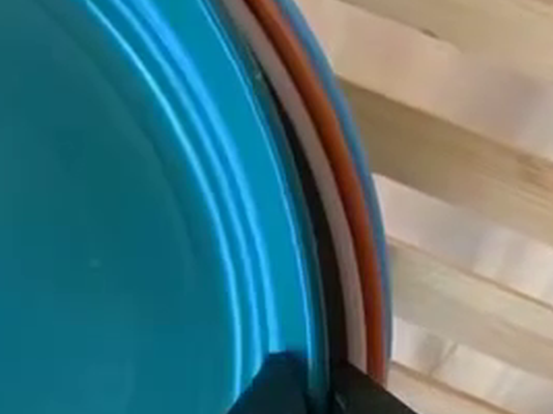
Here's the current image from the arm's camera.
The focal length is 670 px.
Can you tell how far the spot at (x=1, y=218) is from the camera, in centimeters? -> 12.6 cm.
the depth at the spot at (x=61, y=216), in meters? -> 0.123 m.
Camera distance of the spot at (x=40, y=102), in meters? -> 0.120 m.
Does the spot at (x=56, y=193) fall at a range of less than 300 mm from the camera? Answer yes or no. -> Yes.
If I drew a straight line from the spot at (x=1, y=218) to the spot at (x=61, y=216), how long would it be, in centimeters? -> 1.3 cm.
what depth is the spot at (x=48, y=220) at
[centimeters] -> 12.4 cm.
